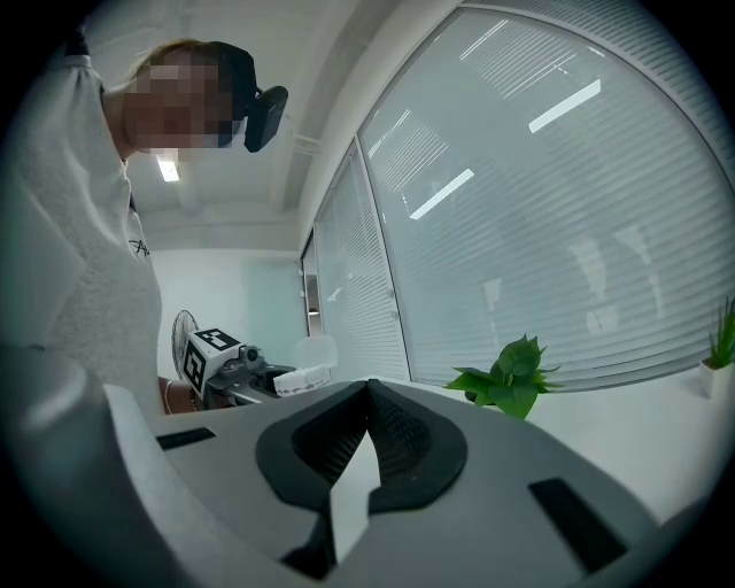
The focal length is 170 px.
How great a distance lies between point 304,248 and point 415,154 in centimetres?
200.1

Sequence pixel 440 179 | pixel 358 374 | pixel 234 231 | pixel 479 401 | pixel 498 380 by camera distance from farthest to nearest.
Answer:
pixel 234 231 → pixel 358 374 → pixel 440 179 → pixel 498 380 → pixel 479 401

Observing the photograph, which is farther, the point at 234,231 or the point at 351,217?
the point at 234,231

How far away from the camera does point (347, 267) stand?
3.630ft

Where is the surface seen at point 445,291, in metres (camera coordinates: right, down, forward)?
(0.233, -0.020, 0.523)

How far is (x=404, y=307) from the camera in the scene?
675mm

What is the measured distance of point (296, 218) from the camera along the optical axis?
2.687 m

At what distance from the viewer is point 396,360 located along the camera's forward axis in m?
0.708

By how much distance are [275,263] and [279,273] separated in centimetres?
17.5

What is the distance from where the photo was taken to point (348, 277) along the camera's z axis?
1.091 meters

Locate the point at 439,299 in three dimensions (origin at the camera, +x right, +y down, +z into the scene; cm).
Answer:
(22.1, 0.6, 54.3)

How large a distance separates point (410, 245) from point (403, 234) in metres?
0.063

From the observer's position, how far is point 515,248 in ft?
1.115

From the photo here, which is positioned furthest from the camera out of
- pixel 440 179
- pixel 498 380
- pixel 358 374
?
pixel 358 374

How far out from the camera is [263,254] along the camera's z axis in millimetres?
2265

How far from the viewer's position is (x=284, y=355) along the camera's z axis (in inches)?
81.20

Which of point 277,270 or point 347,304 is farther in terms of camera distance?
point 277,270

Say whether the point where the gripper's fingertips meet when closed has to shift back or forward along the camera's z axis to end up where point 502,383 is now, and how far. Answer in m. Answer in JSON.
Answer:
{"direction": "forward", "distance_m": 0.093}

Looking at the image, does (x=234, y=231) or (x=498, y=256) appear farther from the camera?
(x=234, y=231)

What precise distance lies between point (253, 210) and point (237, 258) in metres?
0.928

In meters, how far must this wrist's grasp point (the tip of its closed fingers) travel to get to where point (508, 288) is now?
0.435

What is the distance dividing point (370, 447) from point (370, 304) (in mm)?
655

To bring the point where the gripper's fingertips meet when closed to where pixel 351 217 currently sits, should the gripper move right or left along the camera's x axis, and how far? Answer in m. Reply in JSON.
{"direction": "left", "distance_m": 0.114}

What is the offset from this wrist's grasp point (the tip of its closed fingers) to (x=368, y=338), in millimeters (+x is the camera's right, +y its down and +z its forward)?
(-9, 165, 805)

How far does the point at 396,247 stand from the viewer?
27.68 inches

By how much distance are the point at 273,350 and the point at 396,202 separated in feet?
7.183

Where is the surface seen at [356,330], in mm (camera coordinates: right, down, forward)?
(-85, 194, 1016)
